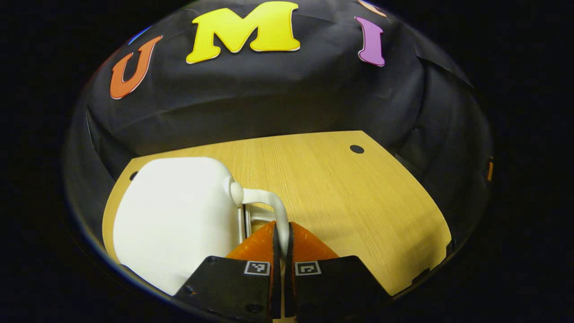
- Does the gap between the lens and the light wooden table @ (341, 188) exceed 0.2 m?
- Yep.
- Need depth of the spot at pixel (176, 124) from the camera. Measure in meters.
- Looks like 0.361 m.
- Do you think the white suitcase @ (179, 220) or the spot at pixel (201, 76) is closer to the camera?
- the white suitcase @ (179, 220)
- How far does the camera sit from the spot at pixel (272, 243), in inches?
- It's 3.7 in away.
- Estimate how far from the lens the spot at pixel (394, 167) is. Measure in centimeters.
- About 37.4 cm from the camera.
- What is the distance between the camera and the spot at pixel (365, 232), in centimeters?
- Approximately 22.2 cm.
